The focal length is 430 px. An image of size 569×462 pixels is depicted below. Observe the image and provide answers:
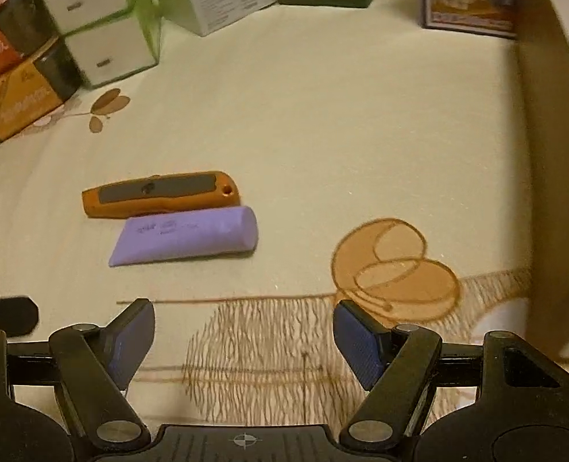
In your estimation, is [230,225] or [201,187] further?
[201,187]

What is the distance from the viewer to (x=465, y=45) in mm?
392

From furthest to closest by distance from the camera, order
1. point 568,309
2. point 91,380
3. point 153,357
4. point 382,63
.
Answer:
point 382,63
point 153,357
point 568,309
point 91,380

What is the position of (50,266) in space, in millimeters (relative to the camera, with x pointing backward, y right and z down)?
(-309, -187, 31)

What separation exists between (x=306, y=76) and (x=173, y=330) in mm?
275

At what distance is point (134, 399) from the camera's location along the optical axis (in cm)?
23.0

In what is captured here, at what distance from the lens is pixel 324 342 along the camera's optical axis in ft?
0.77

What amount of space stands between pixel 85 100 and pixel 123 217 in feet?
0.77

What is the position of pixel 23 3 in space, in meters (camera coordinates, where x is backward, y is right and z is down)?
(-0.365, -0.289, -0.254)

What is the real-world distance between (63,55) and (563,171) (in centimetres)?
52.5

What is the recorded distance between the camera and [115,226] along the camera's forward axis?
0.32 meters

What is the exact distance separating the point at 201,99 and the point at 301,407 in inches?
12.40

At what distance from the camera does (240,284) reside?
270mm

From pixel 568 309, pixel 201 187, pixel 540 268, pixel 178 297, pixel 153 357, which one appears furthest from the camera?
pixel 201 187

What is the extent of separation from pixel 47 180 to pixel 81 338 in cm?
36.2

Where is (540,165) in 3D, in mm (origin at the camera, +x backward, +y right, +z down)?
(-244, 169, -40)

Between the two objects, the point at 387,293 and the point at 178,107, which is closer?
the point at 387,293

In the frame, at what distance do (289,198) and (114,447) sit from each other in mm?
261

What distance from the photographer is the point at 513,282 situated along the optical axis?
232 mm

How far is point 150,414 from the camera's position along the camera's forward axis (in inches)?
8.78

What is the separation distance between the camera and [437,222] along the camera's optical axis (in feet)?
0.89

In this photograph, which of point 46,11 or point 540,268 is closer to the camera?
point 540,268

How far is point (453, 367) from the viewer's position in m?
0.09
